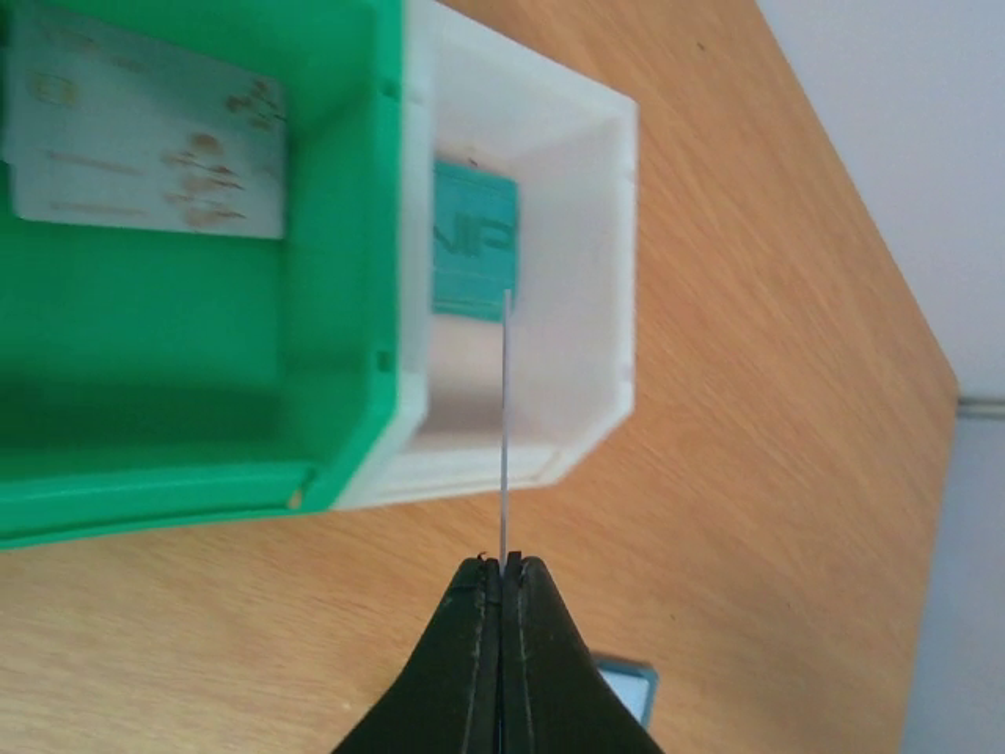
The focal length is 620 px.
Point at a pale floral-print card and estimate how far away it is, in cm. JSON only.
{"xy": [137, 132], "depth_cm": 21.1}
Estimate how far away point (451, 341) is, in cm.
30.5
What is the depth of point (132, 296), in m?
0.217
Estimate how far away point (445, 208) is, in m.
0.287
